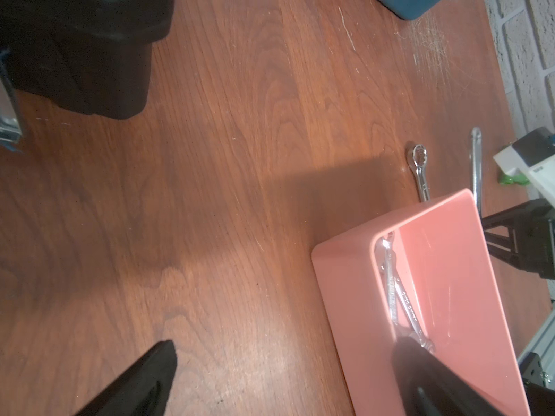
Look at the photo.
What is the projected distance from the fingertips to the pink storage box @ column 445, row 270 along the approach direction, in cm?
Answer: 14.2 centimeters
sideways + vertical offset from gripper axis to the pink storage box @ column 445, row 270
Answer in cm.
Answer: 17.7 centimeters right, 8.7 centimeters down
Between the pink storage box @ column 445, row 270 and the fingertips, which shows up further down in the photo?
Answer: the fingertips
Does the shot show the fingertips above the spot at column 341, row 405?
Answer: yes
